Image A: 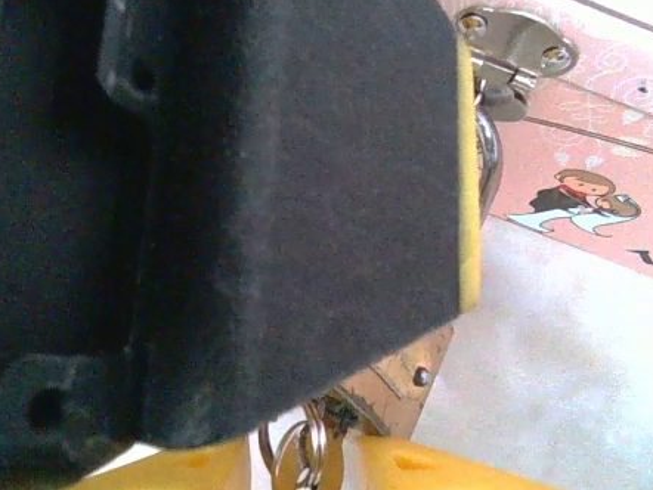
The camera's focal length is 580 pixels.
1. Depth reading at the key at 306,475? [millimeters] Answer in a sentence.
The distance from the camera to the key at 306,475 is 88 mm.
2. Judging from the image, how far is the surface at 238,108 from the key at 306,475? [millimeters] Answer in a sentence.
A string stretched from the surface at 238,108 to the key at 306,475 would measure 63 mm.
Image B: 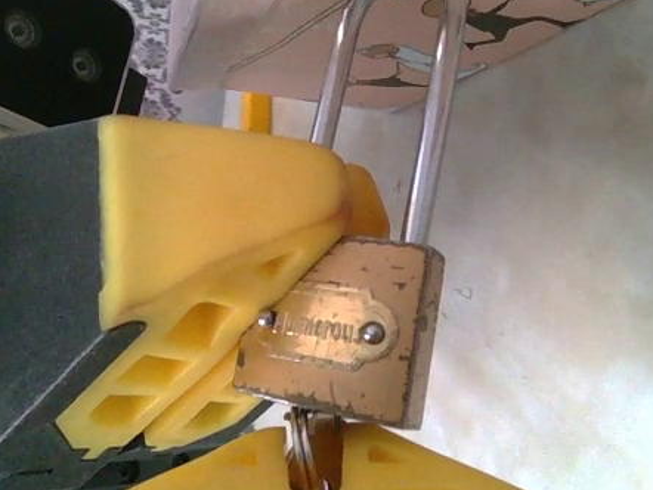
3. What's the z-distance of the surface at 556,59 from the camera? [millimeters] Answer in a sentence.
The surface at 556,59 appears at a camera distance of 145 mm.
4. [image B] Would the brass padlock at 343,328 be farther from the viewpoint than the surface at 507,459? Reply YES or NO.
NO
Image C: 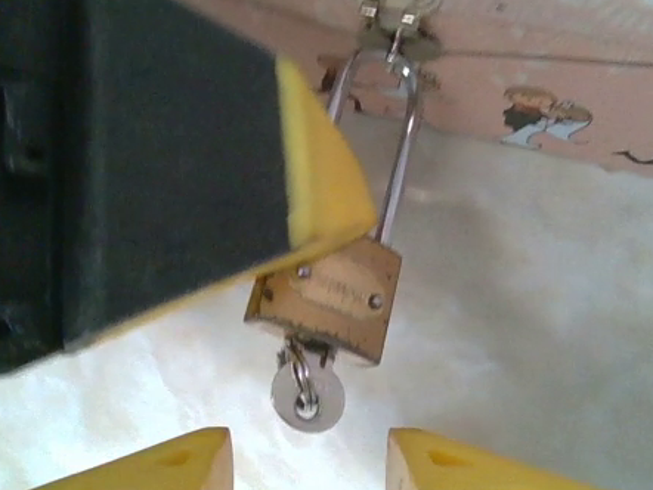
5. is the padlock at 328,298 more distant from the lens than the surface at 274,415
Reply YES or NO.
NO
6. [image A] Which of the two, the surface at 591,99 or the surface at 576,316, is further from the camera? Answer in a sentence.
Out of the surface at 591,99 and the surface at 576,316, the one further from the camera is the surface at 576,316.
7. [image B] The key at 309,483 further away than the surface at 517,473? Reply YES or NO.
NO
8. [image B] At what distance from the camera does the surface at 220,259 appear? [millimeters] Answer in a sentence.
From where the picture was taken, the surface at 220,259 is about 74 mm away.
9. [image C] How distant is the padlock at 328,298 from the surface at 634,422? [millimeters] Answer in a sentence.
Measured in 3D, the distance from the surface at 634,422 to the padlock at 328,298 is 112 mm.
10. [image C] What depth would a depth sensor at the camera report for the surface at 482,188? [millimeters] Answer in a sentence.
Along the camera's viewing axis, the surface at 482,188 is 196 mm out.
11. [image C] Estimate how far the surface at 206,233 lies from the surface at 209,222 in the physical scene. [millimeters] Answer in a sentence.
Measured in 3D, the distance from the surface at 209,222 to the surface at 206,233 is 2 mm.
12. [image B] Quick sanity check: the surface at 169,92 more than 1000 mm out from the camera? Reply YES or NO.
NO
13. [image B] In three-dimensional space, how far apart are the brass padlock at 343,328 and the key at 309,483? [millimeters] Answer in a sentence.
From the brass padlock at 343,328 to the key at 309,483 it is 23 mm.
